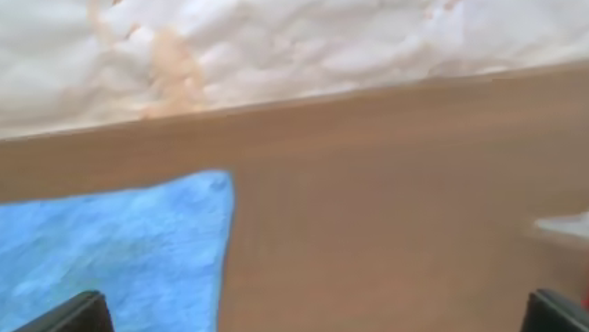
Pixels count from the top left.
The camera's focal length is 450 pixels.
- the camera and the blue cloth located at 54,282 less than 500 millimetres apart?
A: No
B: Yes
- B
- Judging from the image, how far is the spot at 550,313 from the spot at 397,210?
A: 316 millimetres
B: 595 millimetres
- A
- For the log: distance between the spot at 505,93 and the blue cloth located at 54,282?
A: 1118 millimetres
B: 536 millimetres
- B
- i need the depth for the spot at 505,93
A: 563 millimetres
B: 927 millimetres
- A
